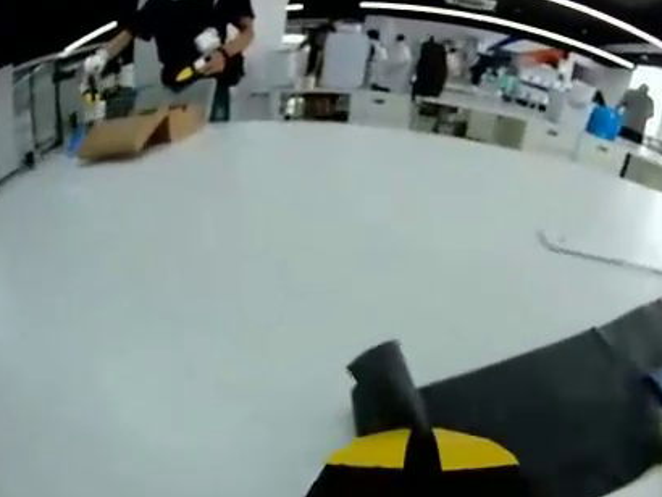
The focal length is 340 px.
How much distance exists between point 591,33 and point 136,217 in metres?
6.83

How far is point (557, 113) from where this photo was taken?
5.992 feet

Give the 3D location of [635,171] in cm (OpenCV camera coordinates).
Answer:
(283.1, -87.1, 228.7)

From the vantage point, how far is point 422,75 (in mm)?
1867

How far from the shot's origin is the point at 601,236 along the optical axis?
16.38 inches

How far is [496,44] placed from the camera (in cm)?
464.5

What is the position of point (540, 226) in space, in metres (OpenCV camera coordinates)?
(0.298, -0.038, 0.431)

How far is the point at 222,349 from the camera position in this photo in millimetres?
253

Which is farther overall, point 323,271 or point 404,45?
point 404,45

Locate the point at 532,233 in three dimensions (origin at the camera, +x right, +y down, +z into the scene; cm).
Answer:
(27.2, -2.7, 41.3)

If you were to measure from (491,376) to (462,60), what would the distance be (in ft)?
19.94

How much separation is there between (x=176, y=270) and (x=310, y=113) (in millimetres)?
2285

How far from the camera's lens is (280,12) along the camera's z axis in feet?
7.63

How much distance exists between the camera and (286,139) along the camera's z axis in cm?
84.9

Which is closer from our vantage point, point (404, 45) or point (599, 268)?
point (599, 268)

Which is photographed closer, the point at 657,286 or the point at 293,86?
the point at 657,286

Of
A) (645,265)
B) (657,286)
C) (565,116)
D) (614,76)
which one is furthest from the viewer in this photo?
(614,76)

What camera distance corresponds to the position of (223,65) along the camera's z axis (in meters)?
1.03

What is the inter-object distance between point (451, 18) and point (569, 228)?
6.02 meters

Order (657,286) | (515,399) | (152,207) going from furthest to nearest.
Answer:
(152,207)
(657,286)
(515,399)

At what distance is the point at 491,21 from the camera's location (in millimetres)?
4485

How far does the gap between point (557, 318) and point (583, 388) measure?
86 mm

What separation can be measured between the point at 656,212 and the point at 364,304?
80.4cm
